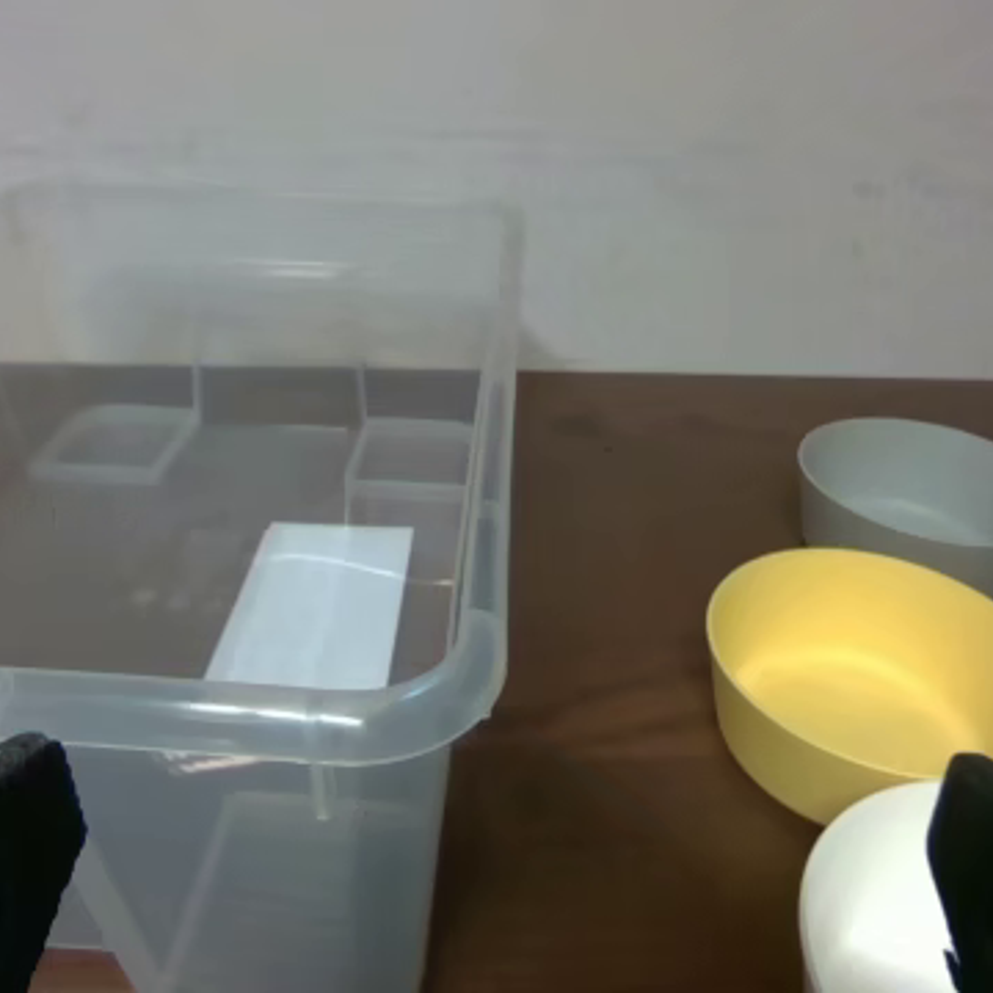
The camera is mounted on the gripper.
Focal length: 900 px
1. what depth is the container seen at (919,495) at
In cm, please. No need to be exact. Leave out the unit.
48
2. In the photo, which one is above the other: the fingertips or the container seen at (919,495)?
the container seen at (919,495)
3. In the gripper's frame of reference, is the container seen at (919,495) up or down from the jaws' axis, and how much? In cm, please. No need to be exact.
13 down
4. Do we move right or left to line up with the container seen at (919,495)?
right
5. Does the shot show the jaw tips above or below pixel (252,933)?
above
